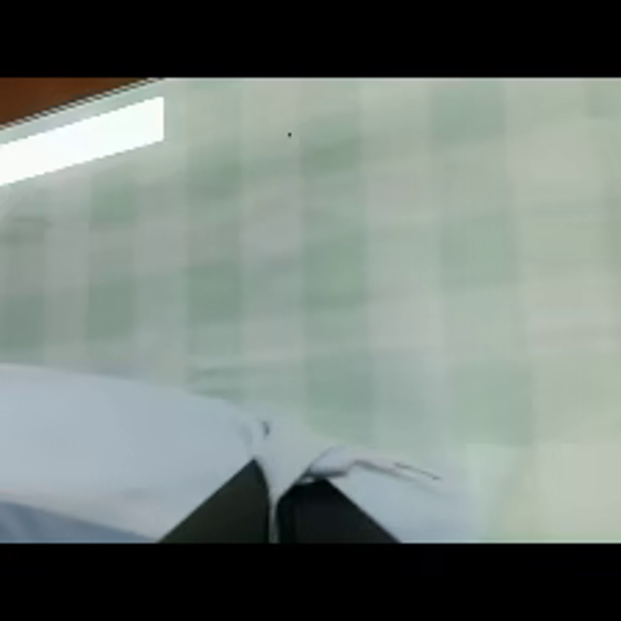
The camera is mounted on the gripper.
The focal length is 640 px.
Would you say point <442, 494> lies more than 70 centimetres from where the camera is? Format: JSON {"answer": false}
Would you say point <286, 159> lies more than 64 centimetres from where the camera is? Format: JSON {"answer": false}
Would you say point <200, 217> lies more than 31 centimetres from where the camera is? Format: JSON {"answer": true}
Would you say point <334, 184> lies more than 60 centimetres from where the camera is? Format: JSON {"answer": false}
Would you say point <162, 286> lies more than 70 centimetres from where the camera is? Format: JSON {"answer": false}
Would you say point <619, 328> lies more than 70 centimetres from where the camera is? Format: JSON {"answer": false}
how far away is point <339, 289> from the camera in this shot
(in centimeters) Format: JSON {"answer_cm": 36.3}
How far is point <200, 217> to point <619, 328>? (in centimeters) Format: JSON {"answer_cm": 24.9}
